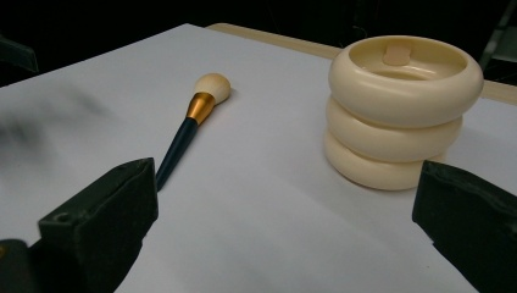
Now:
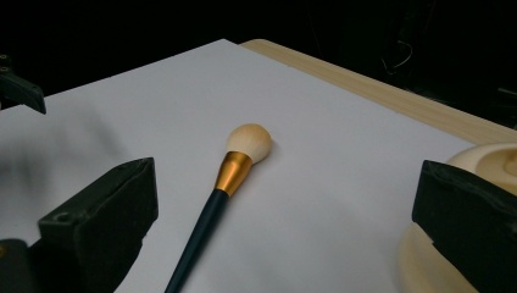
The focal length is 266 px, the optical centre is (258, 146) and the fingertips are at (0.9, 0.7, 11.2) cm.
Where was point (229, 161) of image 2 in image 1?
[197, 98]
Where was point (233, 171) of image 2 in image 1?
[200, 104]
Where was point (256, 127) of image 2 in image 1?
[217, 75]
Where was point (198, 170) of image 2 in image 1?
[171, 113]
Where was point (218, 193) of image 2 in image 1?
[189, 120]
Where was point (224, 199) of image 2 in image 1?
[194, 126]
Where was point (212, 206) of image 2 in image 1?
[184, 129]
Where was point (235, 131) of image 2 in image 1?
[201, 78]
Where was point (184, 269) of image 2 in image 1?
[166, 168]
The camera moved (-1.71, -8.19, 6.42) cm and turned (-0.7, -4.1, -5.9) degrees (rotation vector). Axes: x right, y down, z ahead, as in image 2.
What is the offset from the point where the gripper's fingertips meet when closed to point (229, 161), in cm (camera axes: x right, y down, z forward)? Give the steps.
Same point in image 1: (197, 98)
Lens distortion: small
Without the rotation = (197, 98) rotated by (0.7, 4.1, 5.9) degrees = (222, 90)
Parallax in y = 90 − 161 = -71 px
Pixels from centre = 90 − 146 = -56 px
Depth = (focal length × move down − pixels from centre × move ahead) / parallax = (266 × (-8.19) − (-56) × 6.42) / (-71) = (-2178.54 − (-359.52)) / (-71) = -1819.02 / (-71) = 25.6 cm
Right of the camera = (x − centre x) × depth / focal length = (229 − 258) × 25.6 / 266 = -2.8 cm
Down from the camera = (y − centre y) × depth / focal length = (161 − 146) × 25.6 / 266 = 1.4 cm
From the fingertips = (right, down, depth) − fingertips = (-2.8, 1.4, 25.6) − (0.9, 0.7, 11.2) = (-3.7, 0.7, 14.4) cm
Would closing now pinch that exact spot? no
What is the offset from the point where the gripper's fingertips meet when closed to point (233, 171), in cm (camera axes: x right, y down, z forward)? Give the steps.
Same point in image 1: (200, 104)
Lens distortion: small
Without the rotation = (200, 104) rotated by (0.7, 4.1, 5.9) degrees = (224, 96)
Parallax in y = 96 − 171 = -75 px
Pixels from centre = 96 − 146 = -50 px
Depth = (focal length × move down − pixels from centre × move ahead) / parallax = (266 × (-8.19) − (-50) × 6.42) / (-75) = (-2178.54 − (-321)) / (-75) = -1857.54 / (-75) = 24.8 cm
Right of the camera = (x − centre x) × depth / focal length = (233 − 258) × 24.8 / 266 = -2.3 cm
Down from the camera = (y − centre y) × depth / focal length = (171 − 146) × 24.8 / 266 = 2.3 cm
From the fingertips = (right, down, depth) − fingertips = (-2.3, 2.3, 24.8) − (0.9, 0.7, 11.2) = (-3.2, 1.6, 13.6) cm
Would closing now pinch that exact spot? no
